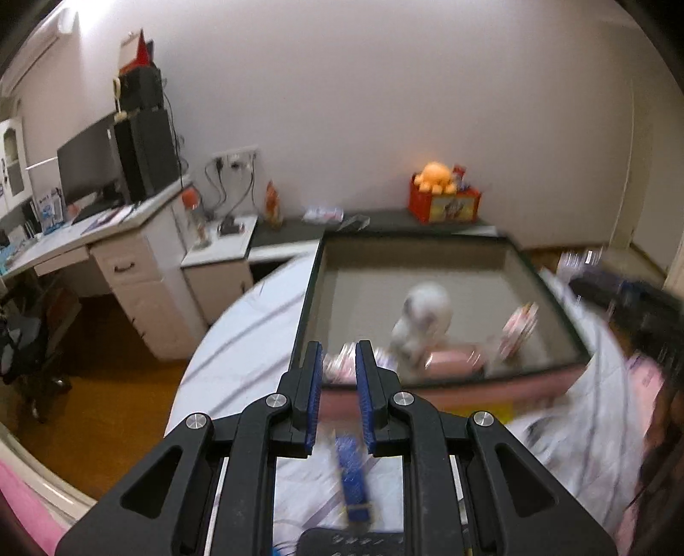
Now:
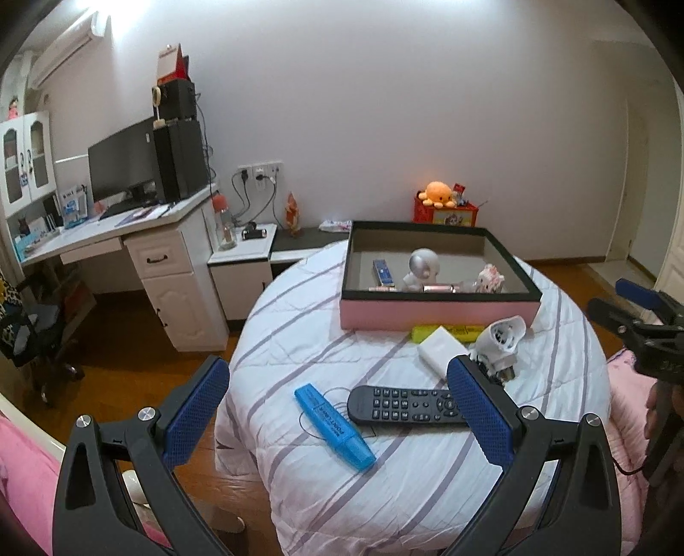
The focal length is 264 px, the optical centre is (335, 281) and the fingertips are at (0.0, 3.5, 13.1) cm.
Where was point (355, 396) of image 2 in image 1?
[306, 543]
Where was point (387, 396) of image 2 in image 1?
[352, 547]
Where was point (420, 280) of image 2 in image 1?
[422, 337]
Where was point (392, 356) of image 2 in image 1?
[370, 471]
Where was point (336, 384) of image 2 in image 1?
[282, 514]
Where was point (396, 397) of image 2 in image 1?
[368, 547]
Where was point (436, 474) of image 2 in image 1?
out of view
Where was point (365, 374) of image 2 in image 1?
[327, 502]
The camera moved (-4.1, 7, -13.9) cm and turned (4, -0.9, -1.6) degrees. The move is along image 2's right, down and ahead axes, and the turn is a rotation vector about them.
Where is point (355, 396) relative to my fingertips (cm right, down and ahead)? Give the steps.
In image 1: (306, 543)
Lens distortion: too large to triangulate
Depth ≈ 23.4 cm
Right of the camera ≈ 1.9 cm
Down from the camera ≈ 11.0 cm
From the fingertips = (right, down, depth) − fingertips = (1.9, 11.0, 23.4) − (0.0, 3.5, 13.1) = (1.9, 7.5, 10.3) cm
Is that point where the fingertips would close? no
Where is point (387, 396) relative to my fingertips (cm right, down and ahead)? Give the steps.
In image 1: (352, 547)
Lens distortion: too large to triangulate
Depth ≈ 23.2 cm
Right of the camera ≈ 4.9 cm
Down from the camera ≈ 11.0 cm
From the fingertips = (right, down, depth) − fingertips = (4.9, 11.0, 23.2) − (0.0, 3.5, 13.1) = (4.9, 7.5, 10.1) cm
Is that point where the fingertips would close? no
